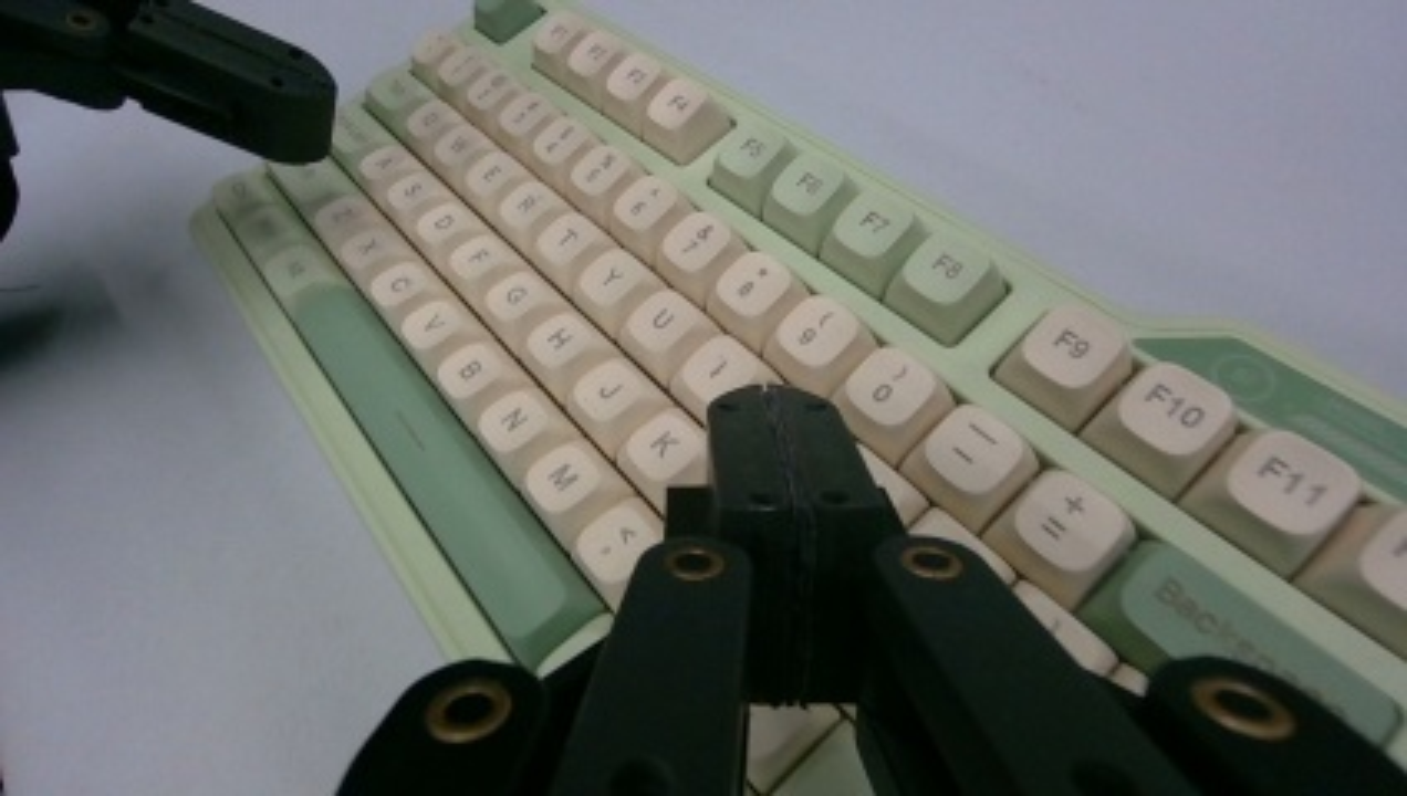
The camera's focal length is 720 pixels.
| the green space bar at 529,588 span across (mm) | 17 |
